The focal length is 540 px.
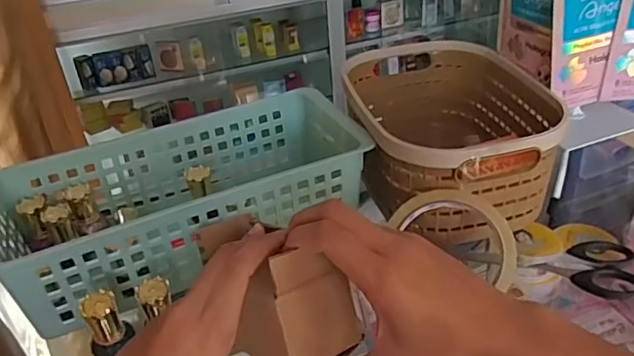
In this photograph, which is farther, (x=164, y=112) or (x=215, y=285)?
(x=164, y=112)

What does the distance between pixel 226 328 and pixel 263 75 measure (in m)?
1.683

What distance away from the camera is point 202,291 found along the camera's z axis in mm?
299

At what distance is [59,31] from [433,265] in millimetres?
1816

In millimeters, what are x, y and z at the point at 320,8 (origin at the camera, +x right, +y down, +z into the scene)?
(13, -639, 2039)

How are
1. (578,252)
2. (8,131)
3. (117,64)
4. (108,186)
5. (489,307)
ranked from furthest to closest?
1. (117,64)
2. (8,131)
3. (108,186)
4. (578,252)
5. (489,307)

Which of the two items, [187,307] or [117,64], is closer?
[187,307]

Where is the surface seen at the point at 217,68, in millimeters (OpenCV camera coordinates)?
(-335, -369, 1825)

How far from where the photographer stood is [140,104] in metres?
1.886

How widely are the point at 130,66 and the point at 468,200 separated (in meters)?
1.540

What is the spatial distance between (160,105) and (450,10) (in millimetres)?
1134

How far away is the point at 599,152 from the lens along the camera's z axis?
0.714 m

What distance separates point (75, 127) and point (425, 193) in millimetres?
1148

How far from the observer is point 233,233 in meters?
0.393

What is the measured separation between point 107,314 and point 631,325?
53.7 cm

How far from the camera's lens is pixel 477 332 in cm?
28.6

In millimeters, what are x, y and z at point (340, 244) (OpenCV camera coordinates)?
(13, 36, 291)

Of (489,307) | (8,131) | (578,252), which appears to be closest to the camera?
(489,307)

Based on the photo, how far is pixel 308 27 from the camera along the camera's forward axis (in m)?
2.100

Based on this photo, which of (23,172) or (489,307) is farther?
(23,172)

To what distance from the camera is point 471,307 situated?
28.9 cm

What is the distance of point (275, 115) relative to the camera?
53.5 centimetres

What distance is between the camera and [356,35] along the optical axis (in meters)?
1.965
